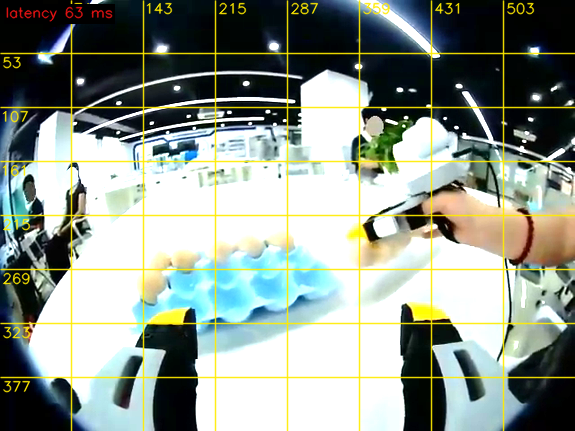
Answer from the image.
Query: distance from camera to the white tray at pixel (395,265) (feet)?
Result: ~0.9 feet.
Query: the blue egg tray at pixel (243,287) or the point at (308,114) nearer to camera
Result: The blue egg tray at pixel (243,287).
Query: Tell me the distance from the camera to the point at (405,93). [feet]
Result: ~10.9 feet.
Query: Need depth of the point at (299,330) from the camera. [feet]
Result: ~0.6 feet.
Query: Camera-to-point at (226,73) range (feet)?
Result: ~9.5 feet.
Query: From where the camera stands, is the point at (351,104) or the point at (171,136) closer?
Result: The point at (351,104).
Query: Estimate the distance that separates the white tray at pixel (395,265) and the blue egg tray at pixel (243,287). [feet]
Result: ~0.8 feet.
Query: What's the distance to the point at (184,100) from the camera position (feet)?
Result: ~12.4 feet.
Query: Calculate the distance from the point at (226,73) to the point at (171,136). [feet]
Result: ~11.4 feet.
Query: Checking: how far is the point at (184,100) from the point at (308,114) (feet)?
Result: ~11.3 feet.
